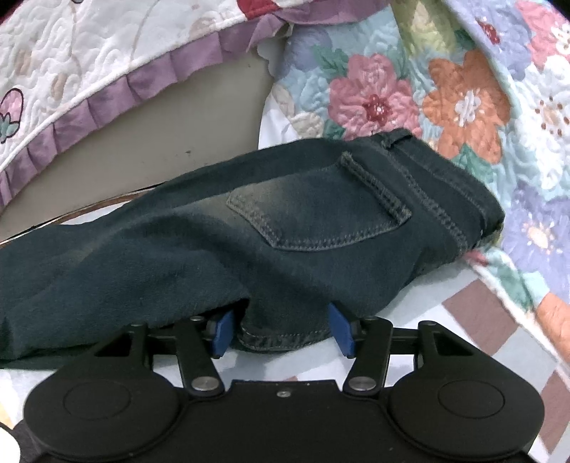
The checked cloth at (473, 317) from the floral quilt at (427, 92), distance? Around 34.2 cm
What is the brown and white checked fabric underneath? Under the dark denim garment
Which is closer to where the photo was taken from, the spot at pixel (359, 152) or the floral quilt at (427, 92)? The spot at pixel (359, 152)
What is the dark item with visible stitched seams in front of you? It is a dark denim garment that looks like a pair of jeans.
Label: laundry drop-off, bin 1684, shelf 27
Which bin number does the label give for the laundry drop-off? The label gives bin 1684.
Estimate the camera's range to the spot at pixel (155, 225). Around 15.4 cm
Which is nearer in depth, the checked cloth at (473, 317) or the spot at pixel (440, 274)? The checked cloth at (473, 317)
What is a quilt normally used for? A quilt is normally used to keep someone warm in bed.
